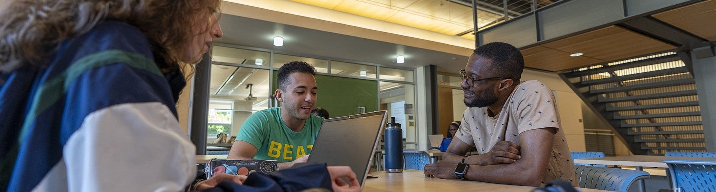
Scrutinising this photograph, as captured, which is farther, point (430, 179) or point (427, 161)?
point (427, 161)

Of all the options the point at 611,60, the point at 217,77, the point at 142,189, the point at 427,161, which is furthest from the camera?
the point at 217,77

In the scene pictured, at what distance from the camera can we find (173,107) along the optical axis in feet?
1.81

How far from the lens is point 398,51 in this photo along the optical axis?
7738mm

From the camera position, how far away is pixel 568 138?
411 inches

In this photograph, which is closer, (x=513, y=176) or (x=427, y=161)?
(x=513, y=176)

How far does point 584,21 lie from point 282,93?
379 cm

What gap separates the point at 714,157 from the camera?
2.56 m

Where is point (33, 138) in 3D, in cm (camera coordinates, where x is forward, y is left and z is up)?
(47, 40, -5)

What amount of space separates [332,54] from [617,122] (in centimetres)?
565

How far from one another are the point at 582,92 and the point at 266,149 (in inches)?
275

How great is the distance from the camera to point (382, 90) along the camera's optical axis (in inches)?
351

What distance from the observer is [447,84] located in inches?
396

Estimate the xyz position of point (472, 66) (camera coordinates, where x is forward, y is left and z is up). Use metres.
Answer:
(1.68, -0.50, 0.13)

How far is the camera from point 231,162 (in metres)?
1.18

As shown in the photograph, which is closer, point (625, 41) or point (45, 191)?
point (45, 191)

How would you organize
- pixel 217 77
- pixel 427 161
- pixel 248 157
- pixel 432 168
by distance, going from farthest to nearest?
pixel 217 77 → pixel 427 161 → pixel 248 157 → pixel 432 168

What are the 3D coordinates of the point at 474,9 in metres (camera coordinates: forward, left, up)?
(5.73, -1.74, 1.28)

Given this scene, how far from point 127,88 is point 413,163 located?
3.58 metres

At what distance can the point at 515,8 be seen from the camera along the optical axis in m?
7.68

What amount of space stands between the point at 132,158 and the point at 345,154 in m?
0.67

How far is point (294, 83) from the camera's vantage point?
2084mm

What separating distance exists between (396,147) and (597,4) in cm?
373
